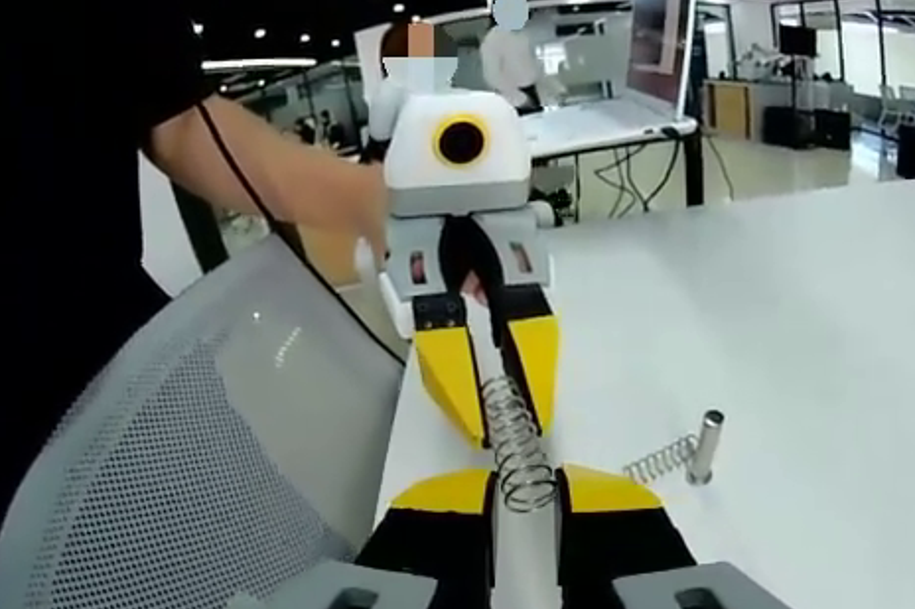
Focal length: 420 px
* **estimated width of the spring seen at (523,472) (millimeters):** 16
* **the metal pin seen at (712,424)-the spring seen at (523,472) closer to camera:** spring
